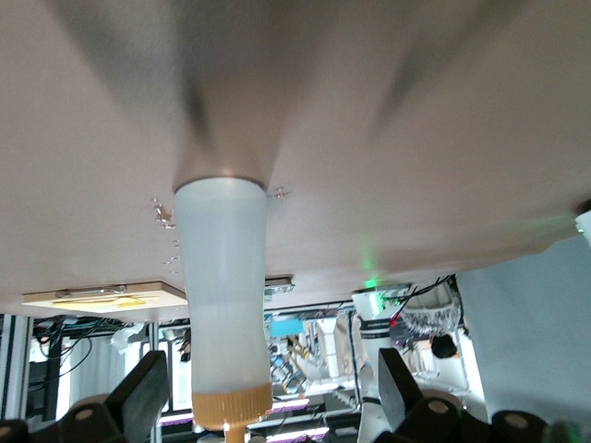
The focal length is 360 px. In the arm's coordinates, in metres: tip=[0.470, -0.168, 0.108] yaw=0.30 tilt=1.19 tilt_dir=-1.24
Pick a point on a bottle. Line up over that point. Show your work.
Bottle: pixel (224, 304)
Going straight down, the gripper lands at: (257, 127)
Gap right in the image ≈ -0.033 m
Gap up in the image ≈ -0.063 m
Image right, in the arm's axes = (cos(yaw), sin(yaw)) = (cos(0.30), sin(0.30)) = (0.955, 0.296)
Image up, in the arm's axes = (-sin(yaw), cos(yaw)) = (-0.296, 0.955)
Move = gap right × image right + gap up × image up = -0.033 × (0.955, 0.296) + (-0.063) × (-0.296, 0.955) = (-0.013, -0.070) m
New position = tip + move = (0.470, -0.168) + (-0.013, -0.070) = (0.457, -0.238) m
Distance to move = √((-0.013)² + (-0.070)²) = 0.071 m
Lined up before moving (within 0.02 m)? 0.071 ≥ 0.02, so no
